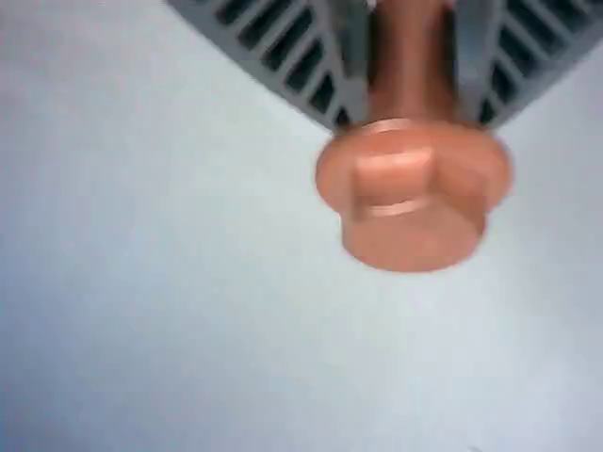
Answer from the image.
The estimated depth of the point at x=424, y=105 from the camera is 69 mm.
The estimated depth of the copper bolt seen at x=414, y=193 from the camera is 70 mm.
The estimated depth of the point at x=426, y=92 from the camera is 70 mm.
The estimated depth of the point at x=393, y=89 from the camera is 71 mm.
